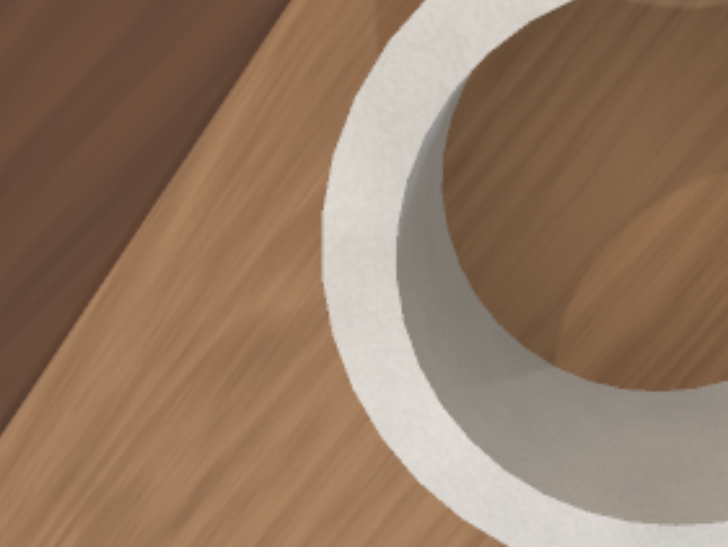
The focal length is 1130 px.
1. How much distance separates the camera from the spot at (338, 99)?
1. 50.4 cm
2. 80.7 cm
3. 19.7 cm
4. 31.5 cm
3
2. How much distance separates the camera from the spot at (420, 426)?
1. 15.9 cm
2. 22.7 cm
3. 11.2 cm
1
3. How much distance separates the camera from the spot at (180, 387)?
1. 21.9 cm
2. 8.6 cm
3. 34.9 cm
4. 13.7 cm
1
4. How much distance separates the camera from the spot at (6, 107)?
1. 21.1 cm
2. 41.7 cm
1
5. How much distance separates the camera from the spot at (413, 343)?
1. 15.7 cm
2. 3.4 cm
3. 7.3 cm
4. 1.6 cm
1
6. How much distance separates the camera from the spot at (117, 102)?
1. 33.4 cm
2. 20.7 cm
2
